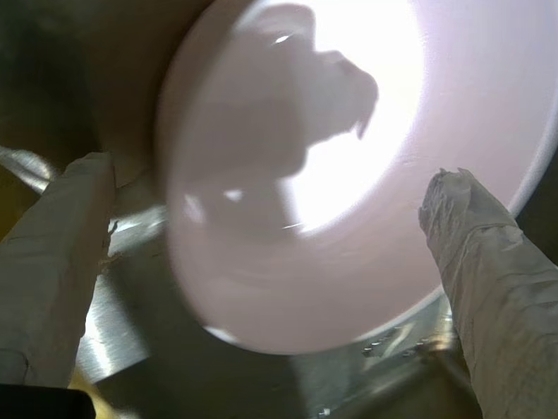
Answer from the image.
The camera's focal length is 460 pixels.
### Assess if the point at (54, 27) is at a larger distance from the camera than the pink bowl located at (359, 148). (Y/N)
N

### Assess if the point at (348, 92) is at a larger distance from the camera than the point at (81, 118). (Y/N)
Y

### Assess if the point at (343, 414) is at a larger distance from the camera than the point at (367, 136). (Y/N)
Y

